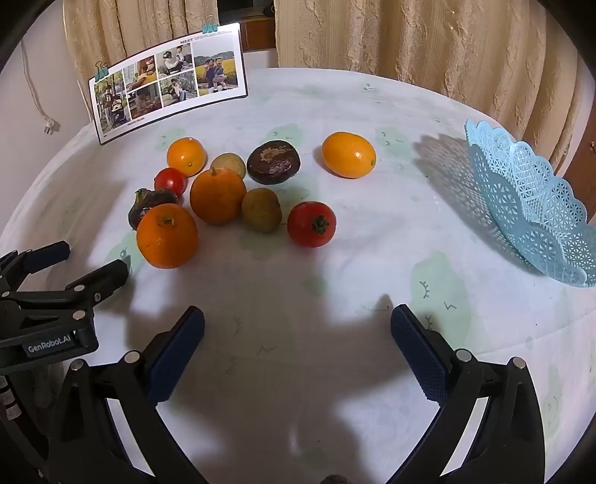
Operator: Can you see whether the clipped photo board or the red tomato @ (311, 220) is farther from the camera? Answer in a sentence.
Robot: The clipped photo board is further.
Operator: open gripper how much for the red tomato @ (311, 220)? Tell me briefly.
Robot: Around 2.8cm, I'd say.
Operator: Depth to the round brown fruit @ (228, 160), please. Tell me briefly.
Robot: Roughly 16.3cm from the viewpoint.
Operator: Let me check the distance from the red tomato @ (311, 220) to the round brown fruit @ (228, 160). Tell me briefly.
Robot: Best guess: 8.9cm.
